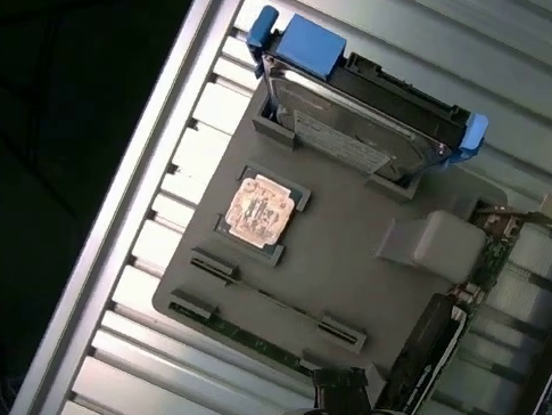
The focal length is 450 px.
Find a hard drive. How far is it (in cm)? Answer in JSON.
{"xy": [344, 108], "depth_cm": 21.0}
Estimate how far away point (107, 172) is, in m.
1.124
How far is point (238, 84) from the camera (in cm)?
35.4
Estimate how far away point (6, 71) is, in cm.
112.5
